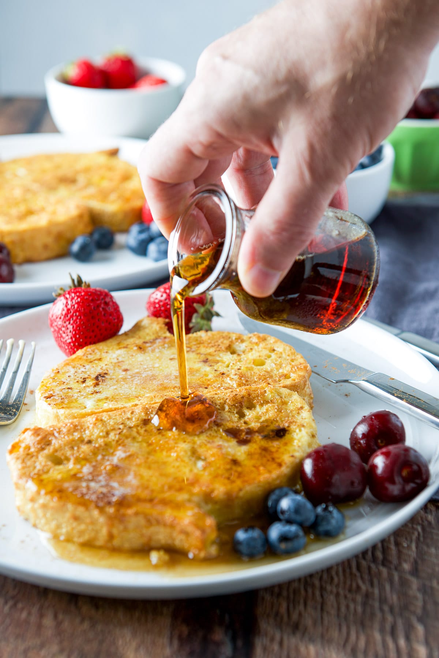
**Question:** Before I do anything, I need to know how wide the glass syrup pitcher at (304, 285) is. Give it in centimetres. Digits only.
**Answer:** 5

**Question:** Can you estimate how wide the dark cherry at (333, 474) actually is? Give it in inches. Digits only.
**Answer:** 1

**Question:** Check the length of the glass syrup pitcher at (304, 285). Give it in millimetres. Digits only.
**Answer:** 82

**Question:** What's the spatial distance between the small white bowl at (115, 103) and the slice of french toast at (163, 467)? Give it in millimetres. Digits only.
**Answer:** 470

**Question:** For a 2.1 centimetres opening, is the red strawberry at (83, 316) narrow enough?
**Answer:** nope

